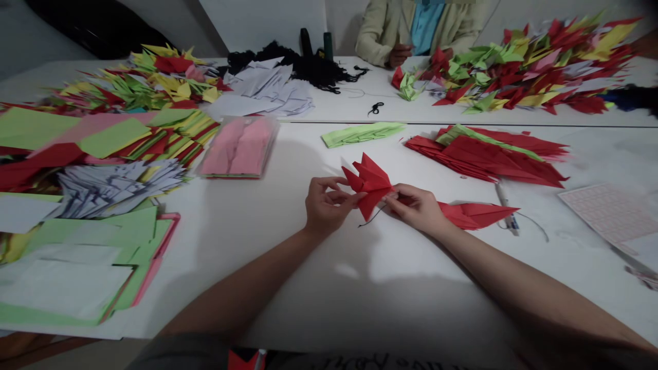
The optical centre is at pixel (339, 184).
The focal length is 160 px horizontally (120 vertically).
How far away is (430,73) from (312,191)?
0.720 meters

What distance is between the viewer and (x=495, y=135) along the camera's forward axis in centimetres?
36.8

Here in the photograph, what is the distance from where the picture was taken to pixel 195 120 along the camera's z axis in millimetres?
437

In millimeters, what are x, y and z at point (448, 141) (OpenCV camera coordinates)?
(247, -130, 369)

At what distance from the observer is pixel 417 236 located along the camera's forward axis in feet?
0.971

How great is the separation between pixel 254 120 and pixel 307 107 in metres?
0.168

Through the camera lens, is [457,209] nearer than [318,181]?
No

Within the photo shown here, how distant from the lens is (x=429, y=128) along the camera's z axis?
45.0 cm

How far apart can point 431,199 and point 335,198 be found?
5.85 inches

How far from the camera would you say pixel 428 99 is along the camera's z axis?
1.683ft

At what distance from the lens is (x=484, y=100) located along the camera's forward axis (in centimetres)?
44.1

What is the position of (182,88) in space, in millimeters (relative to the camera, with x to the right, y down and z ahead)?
(-462, -375, 476)

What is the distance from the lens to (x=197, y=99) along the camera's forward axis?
0.504 m

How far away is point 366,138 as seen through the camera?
0.424 meters

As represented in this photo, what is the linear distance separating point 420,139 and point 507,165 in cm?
18.8

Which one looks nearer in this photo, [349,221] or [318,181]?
[318,181]

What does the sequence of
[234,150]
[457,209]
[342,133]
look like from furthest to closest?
[342,133] → [234,150] → [457,209]

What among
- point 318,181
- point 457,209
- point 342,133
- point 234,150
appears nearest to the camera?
point 318,181

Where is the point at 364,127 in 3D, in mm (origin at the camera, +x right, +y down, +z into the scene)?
(67, -197, 424)

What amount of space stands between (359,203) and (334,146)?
0.807 ft

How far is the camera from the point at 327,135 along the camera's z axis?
0.429 m

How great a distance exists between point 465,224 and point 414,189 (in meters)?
0.146

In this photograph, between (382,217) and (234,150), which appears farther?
(234,150)
